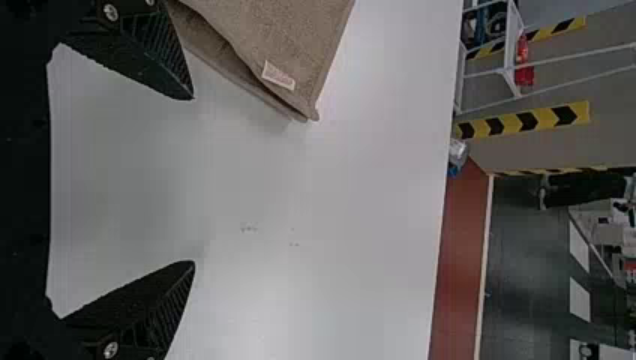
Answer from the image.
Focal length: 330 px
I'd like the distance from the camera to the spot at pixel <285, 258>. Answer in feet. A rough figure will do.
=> 1 ft.
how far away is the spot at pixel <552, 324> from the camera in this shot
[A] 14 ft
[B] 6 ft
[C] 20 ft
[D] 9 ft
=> [A] 14 ft
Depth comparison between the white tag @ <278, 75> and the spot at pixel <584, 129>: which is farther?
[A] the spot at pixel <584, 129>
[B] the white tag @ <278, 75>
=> [A] the spot at pixel <584, 129>
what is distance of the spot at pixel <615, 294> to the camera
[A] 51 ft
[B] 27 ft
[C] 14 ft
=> [B] 27 ft
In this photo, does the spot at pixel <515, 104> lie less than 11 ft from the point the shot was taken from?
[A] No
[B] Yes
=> [B] Yes
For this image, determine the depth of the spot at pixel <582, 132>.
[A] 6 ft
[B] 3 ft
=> [A] 6 ft
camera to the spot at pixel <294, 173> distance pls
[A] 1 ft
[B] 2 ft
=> [A] 1 ft
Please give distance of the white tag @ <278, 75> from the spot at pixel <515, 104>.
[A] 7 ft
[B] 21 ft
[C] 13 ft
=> [A] 7 ft
